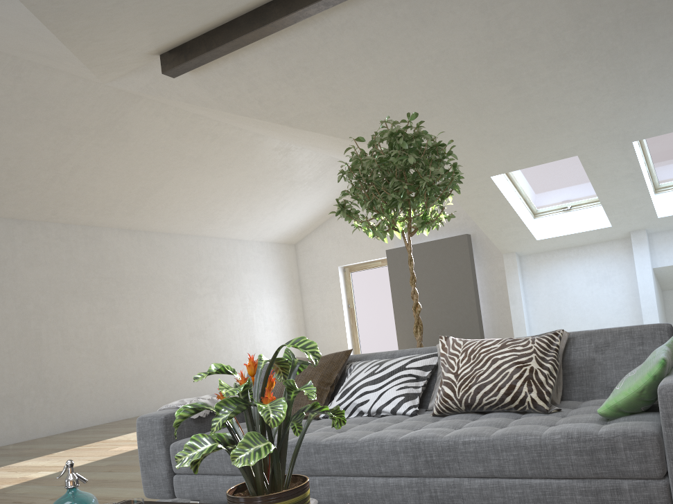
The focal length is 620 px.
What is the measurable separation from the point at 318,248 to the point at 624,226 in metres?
6.09

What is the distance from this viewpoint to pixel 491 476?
1981 mm

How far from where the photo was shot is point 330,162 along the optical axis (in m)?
10.3

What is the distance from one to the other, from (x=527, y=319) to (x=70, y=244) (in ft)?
21.9

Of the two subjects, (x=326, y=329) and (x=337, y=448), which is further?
(x=326, y=329)

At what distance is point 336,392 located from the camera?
3.20 m

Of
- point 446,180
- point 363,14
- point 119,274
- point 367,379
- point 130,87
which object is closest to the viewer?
point 367,379

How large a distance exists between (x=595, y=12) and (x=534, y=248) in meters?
4.43

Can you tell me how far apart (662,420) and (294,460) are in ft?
3.56

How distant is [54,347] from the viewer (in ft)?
26.9

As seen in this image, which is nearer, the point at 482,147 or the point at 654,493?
the point at 654,493

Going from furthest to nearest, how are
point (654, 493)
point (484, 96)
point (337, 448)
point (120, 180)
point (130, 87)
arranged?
point (120, 180)
point (130, 87)
point (484, 96)
point (337, 448)
point (654, 493)

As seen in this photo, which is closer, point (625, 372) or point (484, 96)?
point (625, 372)

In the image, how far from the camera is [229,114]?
7.08 metres

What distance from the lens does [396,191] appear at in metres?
3.50

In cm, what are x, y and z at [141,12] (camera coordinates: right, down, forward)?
(-135, -166, 456)

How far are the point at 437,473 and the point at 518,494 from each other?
0.95 ft

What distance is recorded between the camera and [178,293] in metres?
10.1

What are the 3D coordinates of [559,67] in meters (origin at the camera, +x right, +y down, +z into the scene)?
(2.09, -1.72, 5.77)

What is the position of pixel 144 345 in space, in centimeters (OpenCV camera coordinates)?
(-286, 141, 934)

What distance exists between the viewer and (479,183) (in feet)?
25.1

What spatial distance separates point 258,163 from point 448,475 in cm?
779

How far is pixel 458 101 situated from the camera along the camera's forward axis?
250 inches
